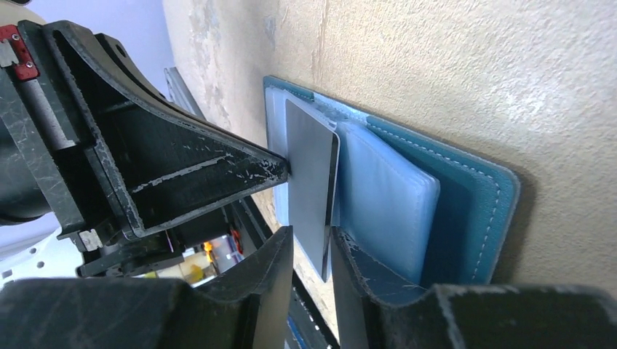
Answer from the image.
Prompt: Which is closer: point (x=96, y=265), point (x=467, y=90)?
Response: point (x=467, y=90)

Prompt: Work out how far point (x=393, y=97) is from the camera's viewpoint. Use cm. Round it. Just the number.
Response: 11

Prompt: distance camera point (x=380, y=162)
Use cm. Round it. Just the number.
Response: 11

Prompt: Not the pixel distance, the real one: how far is point (x=380, y=162) from point (x=594, y=24) (cm)? Round it. Just the number.
Response: 6

Prompt: From this vantage point, how far off is point (x=84, y=271) (cm)? Round it. Just the number.
Response: 29

Prompt: Would you say point (x=154, y=158) or point (x=594, y=24) is farther from the camera?
Response: point (x=154, y=158)

